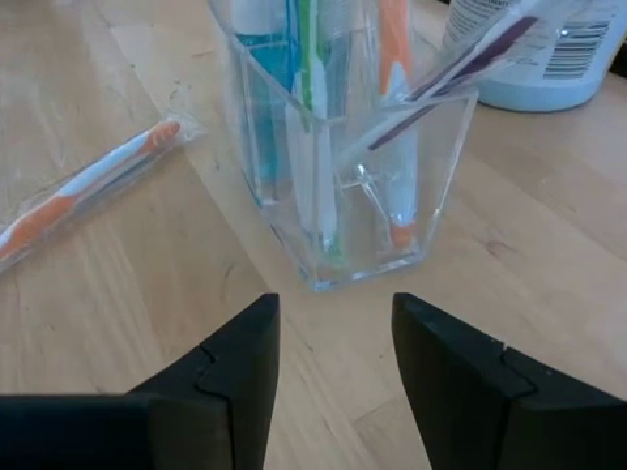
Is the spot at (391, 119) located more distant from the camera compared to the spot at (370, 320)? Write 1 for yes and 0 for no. 0
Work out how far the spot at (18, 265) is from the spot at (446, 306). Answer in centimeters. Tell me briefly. Approximately 18.4 cm.
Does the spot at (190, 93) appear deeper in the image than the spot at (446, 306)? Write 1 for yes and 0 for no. 1
